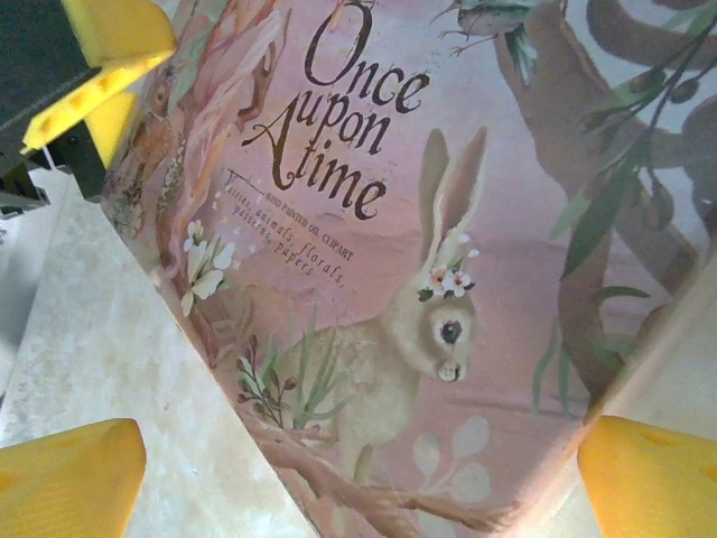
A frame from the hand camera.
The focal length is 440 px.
1. What's the range from the camera to the spot at pixel [678, 516]?
around 67mm
2. What's the range from the camera to the spot at pixel [275, 346]?
around 123mm
3. What's the range from the camera to the spot at pixel [364, 327]?
around 104mm
4. What's the range from the camera to the spot at pixel [584, 455]?
around 93mm
